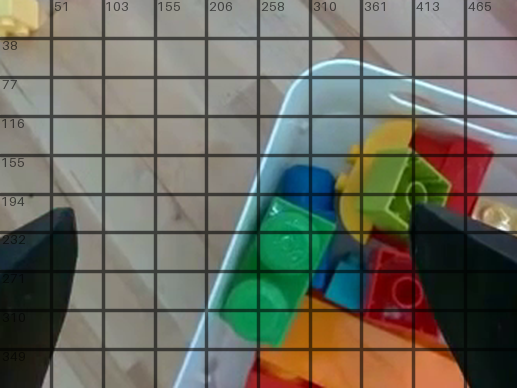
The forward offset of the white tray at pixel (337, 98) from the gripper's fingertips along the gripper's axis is 15.8cm.
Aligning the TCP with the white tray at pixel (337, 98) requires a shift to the right.
